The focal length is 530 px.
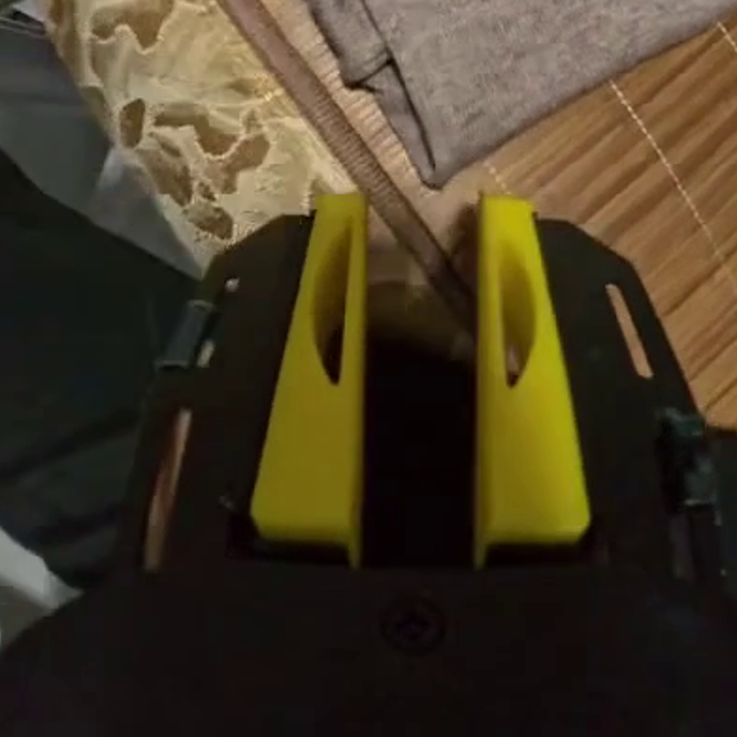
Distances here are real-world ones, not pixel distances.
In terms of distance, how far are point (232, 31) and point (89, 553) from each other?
22.9 cm

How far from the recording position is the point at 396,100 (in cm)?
20.0

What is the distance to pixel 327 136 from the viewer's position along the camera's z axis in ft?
0.690

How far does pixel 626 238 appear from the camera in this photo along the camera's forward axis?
226 mm

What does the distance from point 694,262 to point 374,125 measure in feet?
0.567

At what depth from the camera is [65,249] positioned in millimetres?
225

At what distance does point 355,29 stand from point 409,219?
0.085m

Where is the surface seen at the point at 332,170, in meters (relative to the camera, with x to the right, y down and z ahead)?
(-0.016, -0.083, 0.216)

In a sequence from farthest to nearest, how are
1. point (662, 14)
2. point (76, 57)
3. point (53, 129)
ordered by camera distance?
point (53, 129) > point (76, 57) > point (662, 14)

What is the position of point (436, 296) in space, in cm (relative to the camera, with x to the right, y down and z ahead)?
(3.0, -3.2, 23.7)

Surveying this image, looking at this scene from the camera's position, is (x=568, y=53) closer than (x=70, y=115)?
Yes

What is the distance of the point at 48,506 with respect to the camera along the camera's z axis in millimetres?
196

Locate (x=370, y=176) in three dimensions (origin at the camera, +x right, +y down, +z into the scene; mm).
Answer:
(0, -81, 216)

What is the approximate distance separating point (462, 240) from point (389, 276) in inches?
1.43

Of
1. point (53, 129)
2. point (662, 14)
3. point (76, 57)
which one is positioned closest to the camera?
point (662, 14)

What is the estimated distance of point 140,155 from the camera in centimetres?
24.9

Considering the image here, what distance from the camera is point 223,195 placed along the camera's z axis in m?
0.234

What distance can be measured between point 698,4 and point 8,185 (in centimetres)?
35.6

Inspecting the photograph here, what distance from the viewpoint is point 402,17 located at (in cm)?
17.8

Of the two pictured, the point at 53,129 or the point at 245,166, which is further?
the point at 53,129

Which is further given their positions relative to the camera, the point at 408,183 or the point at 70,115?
the point at 70,115

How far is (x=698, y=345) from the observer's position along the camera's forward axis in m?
0.250
